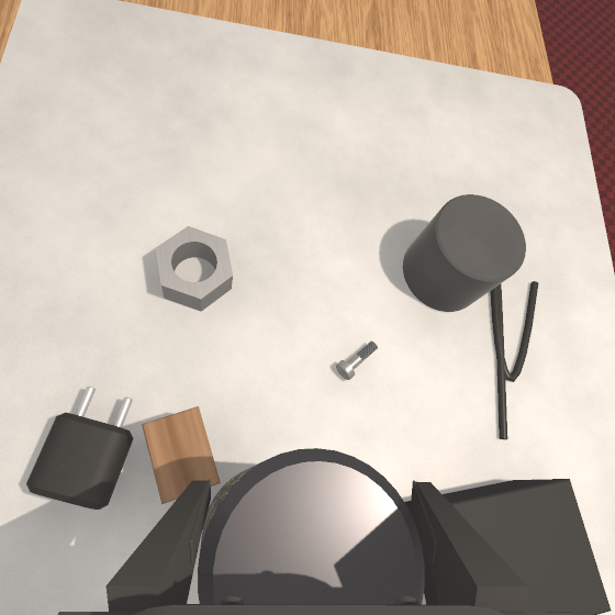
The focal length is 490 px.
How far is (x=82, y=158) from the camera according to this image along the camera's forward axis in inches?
11.87

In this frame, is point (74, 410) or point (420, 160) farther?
point (420, 160)

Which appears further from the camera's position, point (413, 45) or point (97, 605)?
point (413, 45)

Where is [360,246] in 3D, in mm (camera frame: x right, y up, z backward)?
(34, 39, -317)

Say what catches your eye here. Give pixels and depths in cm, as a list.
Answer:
- can (310,535): 14.0 cm
- plug (81,457): 22.7 cm
- block (179,453): 21.9 cm
- cylinder (463,253): 26.8 cm
- box (533,543): 22.3 cm
- bolt (355,361): 28.1 cm

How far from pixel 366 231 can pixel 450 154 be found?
96 mm

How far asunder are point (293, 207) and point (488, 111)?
18.1 centimetres

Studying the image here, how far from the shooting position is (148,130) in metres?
0.317

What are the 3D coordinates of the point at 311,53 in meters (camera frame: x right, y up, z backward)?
(0.003, 0.188, -0.365)

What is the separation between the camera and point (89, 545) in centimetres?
23.4

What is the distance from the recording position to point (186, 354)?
273 mm

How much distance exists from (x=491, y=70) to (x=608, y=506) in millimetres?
326

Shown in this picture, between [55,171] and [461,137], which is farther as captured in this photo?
[461,137]

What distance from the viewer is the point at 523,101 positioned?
1.279 ft

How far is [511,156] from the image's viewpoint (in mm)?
368

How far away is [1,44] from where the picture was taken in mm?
319

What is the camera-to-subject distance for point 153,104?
1.063 feet

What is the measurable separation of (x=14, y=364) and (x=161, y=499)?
11.2 cm
